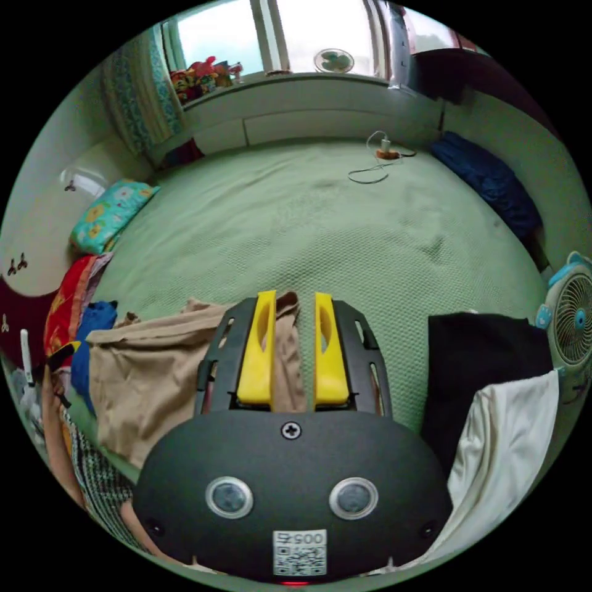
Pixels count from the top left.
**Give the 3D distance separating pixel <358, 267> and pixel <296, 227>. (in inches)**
6.8

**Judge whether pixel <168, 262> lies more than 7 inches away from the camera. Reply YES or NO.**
YES.

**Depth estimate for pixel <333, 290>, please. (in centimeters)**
28.1

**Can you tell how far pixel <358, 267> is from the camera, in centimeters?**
30.2

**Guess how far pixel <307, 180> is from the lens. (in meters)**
0.517

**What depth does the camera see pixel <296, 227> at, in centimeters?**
37.6

